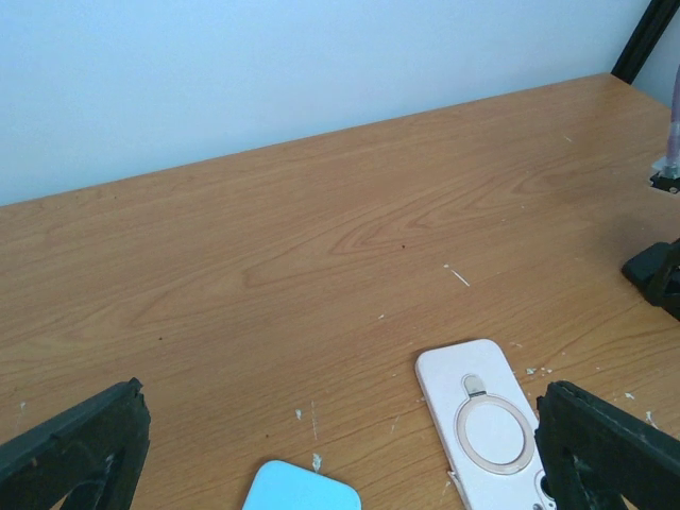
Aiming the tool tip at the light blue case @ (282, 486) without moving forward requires 4 cm left and 19 cm down.
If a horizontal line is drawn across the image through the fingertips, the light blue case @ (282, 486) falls below it.
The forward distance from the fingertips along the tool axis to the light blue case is 12 cm.
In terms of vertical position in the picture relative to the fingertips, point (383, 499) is further down.
